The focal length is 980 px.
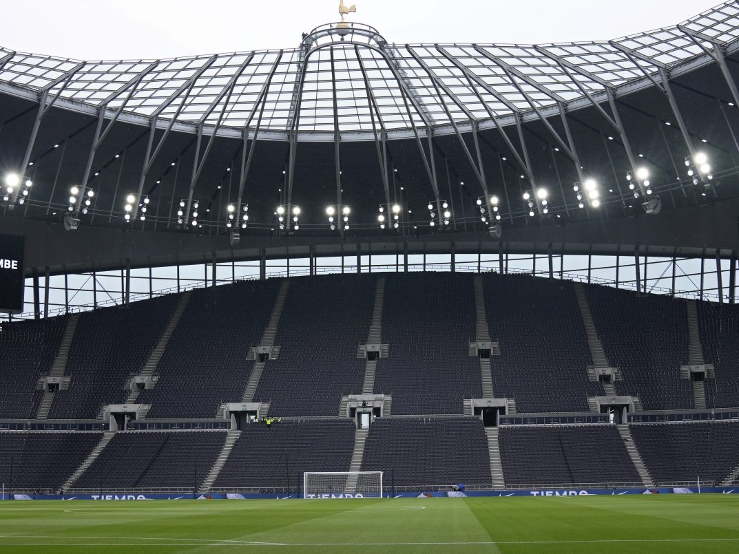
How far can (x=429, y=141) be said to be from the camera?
236 ft

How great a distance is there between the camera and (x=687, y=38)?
58202mm

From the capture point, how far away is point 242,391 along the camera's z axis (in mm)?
75089

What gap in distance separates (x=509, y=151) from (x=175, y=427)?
3250cm

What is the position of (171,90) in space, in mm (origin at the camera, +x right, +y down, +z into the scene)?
(-13464, -12725, 66346)

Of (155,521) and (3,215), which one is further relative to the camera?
(3,215)

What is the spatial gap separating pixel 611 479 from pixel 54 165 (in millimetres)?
45427

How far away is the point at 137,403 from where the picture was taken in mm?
74856

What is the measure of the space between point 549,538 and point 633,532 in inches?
95.5

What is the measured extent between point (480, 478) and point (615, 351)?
17995 mm

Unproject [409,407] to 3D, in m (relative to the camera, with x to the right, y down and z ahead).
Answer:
(2.98, 9.74, 72.71)

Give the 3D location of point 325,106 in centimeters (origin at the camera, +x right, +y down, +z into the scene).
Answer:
(-320, -1243, 7084)

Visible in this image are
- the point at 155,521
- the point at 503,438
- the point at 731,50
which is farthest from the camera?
the point at 503,438

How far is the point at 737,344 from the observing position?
7352cm

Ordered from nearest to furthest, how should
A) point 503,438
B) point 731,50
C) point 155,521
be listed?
point 155,521, point 731,50, point 503,438

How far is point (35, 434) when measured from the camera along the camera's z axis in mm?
72256

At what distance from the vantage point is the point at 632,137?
222 ft

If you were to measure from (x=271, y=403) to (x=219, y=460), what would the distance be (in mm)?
7787

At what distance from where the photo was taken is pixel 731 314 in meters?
76.5

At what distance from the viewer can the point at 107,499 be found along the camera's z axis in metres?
62.2

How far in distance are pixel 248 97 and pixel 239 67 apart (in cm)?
538

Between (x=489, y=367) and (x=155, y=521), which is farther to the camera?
(x=489, y=367)
